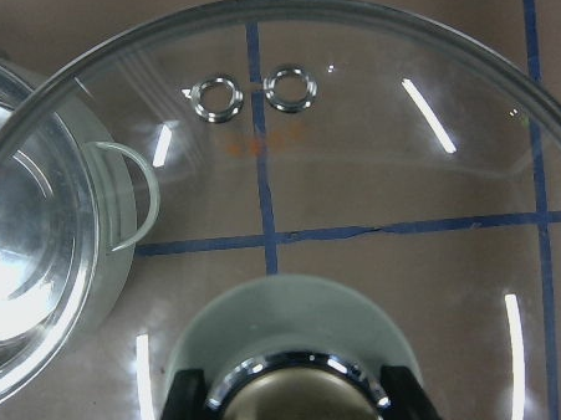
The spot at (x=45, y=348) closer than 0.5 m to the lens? yes
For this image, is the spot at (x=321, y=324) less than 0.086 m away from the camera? no
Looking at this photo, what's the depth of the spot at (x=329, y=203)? approx. 0.490 m
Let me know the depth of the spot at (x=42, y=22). approx. 0.465 m
